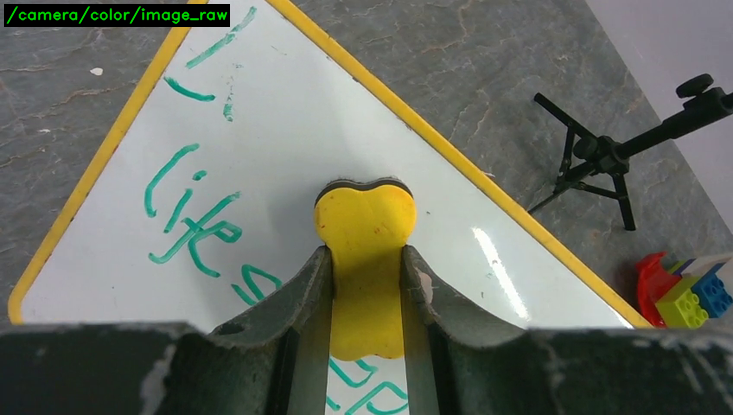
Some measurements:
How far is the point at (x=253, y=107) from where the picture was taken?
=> 14.3 cm.
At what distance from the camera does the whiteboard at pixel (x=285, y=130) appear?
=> 14.5 cm.
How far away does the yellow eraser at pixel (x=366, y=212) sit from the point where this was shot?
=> 13.5 cm.
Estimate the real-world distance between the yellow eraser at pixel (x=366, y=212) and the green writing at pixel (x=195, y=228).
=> 7.3 cm.
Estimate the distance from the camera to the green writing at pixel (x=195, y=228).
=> 15.4 cm.
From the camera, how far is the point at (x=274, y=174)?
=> 14.9 cm.
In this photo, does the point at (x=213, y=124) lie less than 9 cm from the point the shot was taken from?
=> No.
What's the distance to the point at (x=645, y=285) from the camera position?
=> 37.1 cm.
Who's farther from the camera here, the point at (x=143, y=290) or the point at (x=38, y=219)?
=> The point at (x=38, y=219).
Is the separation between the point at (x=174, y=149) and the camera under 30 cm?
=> Yes.
